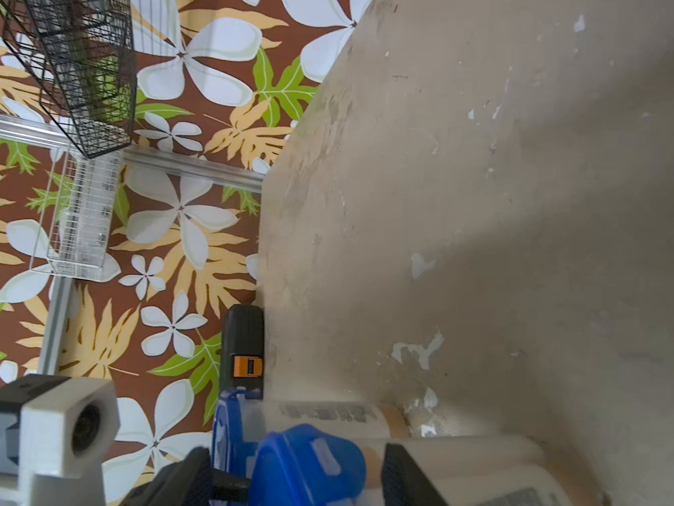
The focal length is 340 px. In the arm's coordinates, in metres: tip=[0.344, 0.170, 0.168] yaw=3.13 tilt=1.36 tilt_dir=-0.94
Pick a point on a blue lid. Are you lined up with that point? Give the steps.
Blue lid: pixel (310, 466)
Where the gripper would land if it went straight down: (643, 460)
Offset right in the picture ≈ -0.030 m
Offset up in the picture ≈ -0.002 m
Picture right, in the arm's axes = (cos(yaw), sin(yaw)) = (cos(3.13), sin(3.13)) = (-1.000, 0.012)
Picture up, in the arm's axes = (-sin(yaw), cos(yaw)) = (-0.012, -1.000)
Move = offset right × picture right + offset up × picture up = -0.030 × (-1.000, 0.012) + (-0.002) × (-0.012, -1.000) = (0.030, 0.002) m
Goal = tip + move = (0.344, 0.170) + (0.030, 0.002) = (0.374, 0.172) m
Length of the move = √(0.030² + 0.002²) = 0.030 m
Lined up (within 0.02 m)? 0.030 ≥ 0.02, so no
